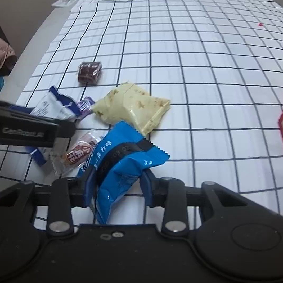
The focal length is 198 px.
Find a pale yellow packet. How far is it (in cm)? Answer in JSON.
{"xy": [132, 108], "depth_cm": 20.2}
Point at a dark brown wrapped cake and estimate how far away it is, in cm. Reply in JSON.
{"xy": [90, 72], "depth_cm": 27.8}
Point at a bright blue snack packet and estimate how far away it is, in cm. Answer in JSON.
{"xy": [122, 168], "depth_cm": 12.7}
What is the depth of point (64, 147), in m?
0.225
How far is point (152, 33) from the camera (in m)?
0.357
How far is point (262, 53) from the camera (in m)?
0.280
